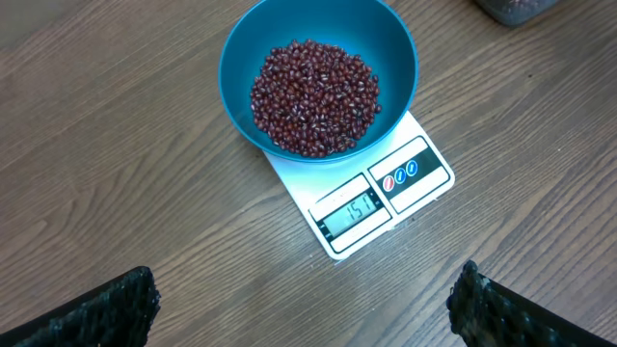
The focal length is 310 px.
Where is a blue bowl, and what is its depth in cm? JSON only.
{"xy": [359, 24], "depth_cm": 30.5}
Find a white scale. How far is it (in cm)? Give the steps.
Location: (357, 194)
Endpoints: (300, 209), (424, 131)
Size in pixels = sqrt((424 - 300)^2 + (209 - 131)^2) = 146 px
True size: about 15.2 cm
Distance from the camera = focal length * true size / size in pixels = 310 * 15.2 / 146 = 32.3 cm
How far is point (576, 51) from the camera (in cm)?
35.7
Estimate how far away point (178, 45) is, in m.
0.400
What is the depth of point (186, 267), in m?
0.331
